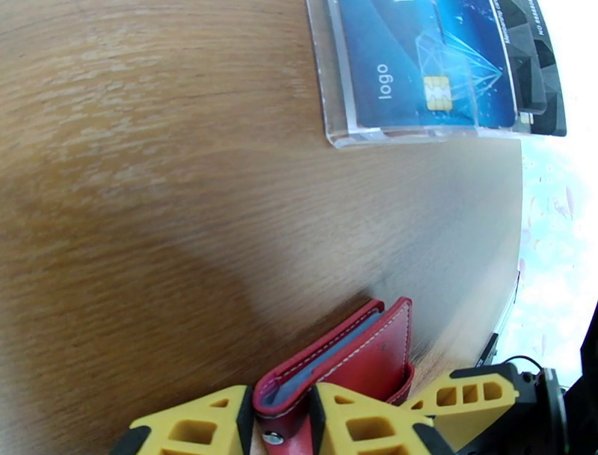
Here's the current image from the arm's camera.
Measured from the fingertips, the red wallet at [359, 358] is 0.03 m away.
The left/right gap between the gripper fingers and the cards at [418, 67] measures 0.04 m to the right.
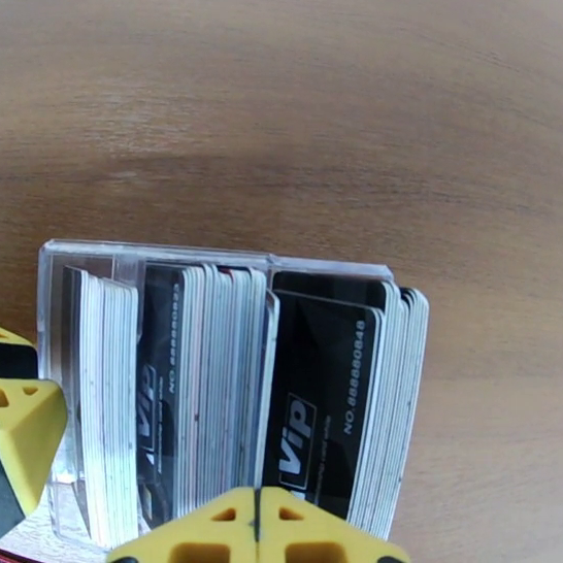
Measured from the fingertips, the credit cards at [319, 400] is 0.03 m away.
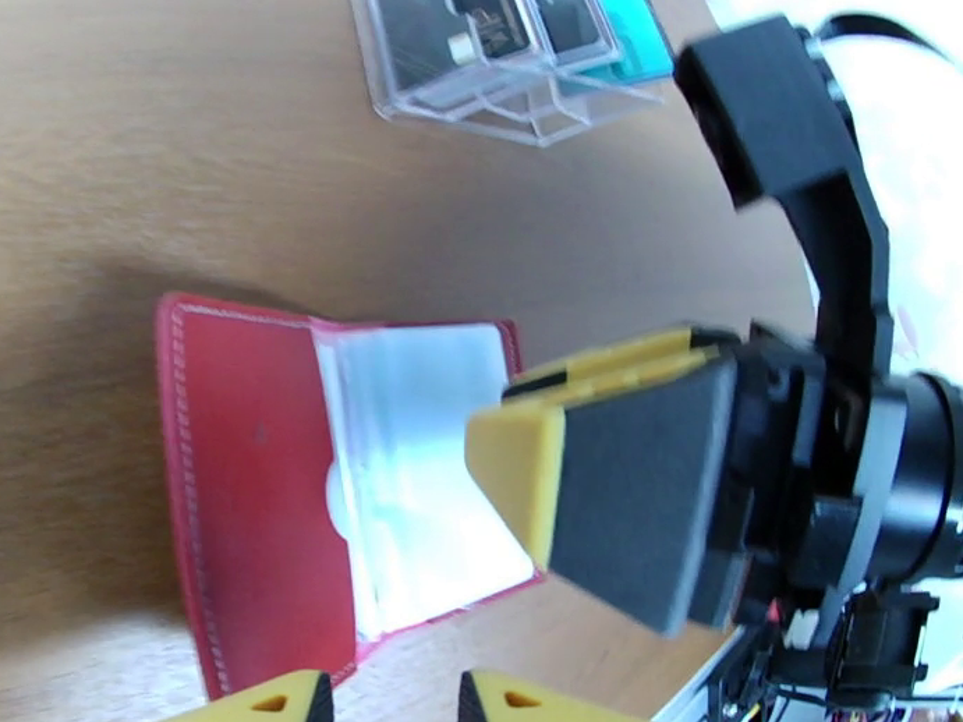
Measured from the fingertips, the credit cards at [431, 471] is 0.10 m away.
